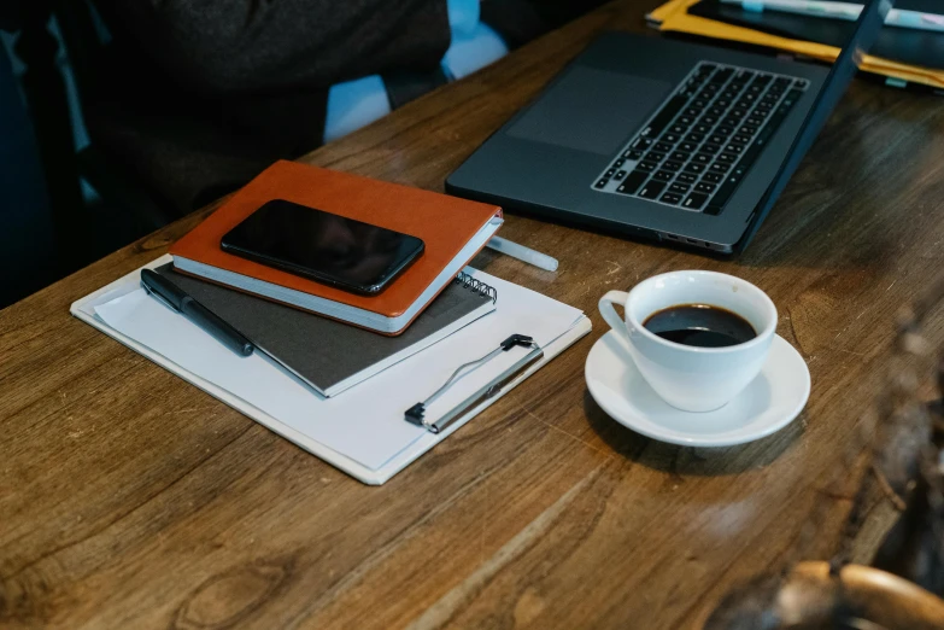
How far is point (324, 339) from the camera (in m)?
0.737
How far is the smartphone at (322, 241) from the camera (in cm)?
78.1
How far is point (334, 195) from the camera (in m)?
0.806
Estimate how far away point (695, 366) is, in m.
0.627
